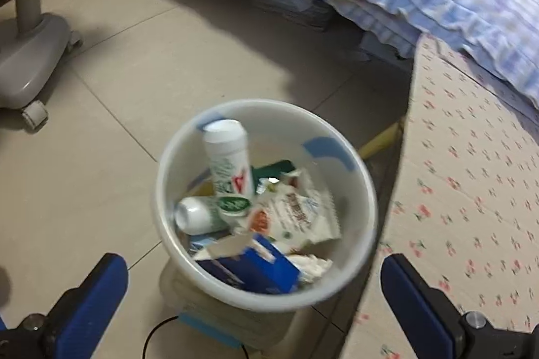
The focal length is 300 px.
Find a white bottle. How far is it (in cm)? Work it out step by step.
Location: (226, 141)
Opposite edges: (221, 119), (242, 217)
Apparent span = sqrt((242 - 221)^2 + (217 - 119)^2) = 100 px
Real span ≈ 9.0 cm
Distance from the camera = focal length * real span / apparent span = 300 * 9.0 / 100 = 27.0 cm
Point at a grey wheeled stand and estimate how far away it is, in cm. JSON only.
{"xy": [4, 72], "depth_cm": 50.5}
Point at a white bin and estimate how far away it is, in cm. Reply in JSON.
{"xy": [283, 132], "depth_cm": 30.3}
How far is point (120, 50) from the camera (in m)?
0.733
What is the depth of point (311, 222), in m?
0.277
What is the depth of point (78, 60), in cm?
69.5
